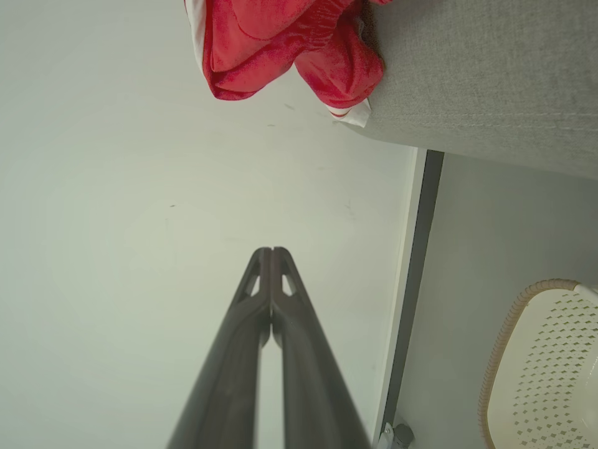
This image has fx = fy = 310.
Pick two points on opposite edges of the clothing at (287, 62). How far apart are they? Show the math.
Physical size ≈ 14.7 cm
Opposite edges: (198, 62), (381, 62)
Size in pixels = 381 - 198 = 183 px
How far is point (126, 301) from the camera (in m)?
0.701
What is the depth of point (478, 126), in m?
0.193
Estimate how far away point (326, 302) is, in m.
0.787
